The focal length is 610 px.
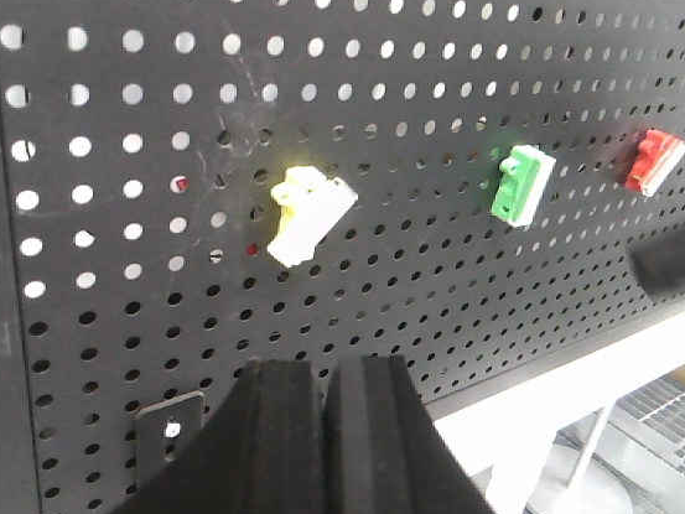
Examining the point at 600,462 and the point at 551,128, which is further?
the point at 600,462

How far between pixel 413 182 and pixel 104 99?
0.14m

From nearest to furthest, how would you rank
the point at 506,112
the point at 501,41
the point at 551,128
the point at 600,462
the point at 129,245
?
1. the point at 129,245
2. the point at 501,41
3. the point at 506,112
4. the point at 551,128
5. the point at 600,462

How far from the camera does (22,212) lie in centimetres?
18.5

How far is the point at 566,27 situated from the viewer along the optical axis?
288mm

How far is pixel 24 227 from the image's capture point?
187mm

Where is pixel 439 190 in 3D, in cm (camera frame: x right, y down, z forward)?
(4.5, -3.2, 28.7)

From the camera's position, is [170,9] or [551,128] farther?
[551,128]

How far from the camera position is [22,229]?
0.615ft

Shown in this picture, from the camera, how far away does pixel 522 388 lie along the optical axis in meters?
0.45

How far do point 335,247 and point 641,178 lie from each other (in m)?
0.22

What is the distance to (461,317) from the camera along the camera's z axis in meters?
0.35

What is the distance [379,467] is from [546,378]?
0.41 m

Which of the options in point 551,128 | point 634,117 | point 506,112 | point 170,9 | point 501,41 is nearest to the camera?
point 170,9

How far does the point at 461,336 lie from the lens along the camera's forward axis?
0.36 m

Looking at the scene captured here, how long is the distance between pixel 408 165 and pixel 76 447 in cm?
17.8

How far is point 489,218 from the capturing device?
1.052 ft

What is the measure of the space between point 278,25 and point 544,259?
0.24 m

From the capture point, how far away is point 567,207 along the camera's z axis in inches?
14.17

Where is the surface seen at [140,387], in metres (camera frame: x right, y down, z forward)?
(-0.081, 0.052, 0.243)

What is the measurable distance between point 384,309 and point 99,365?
0.461 feet

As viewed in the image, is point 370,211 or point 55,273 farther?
point 370,211

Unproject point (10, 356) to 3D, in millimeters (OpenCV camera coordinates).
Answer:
(-112, 34, 205)
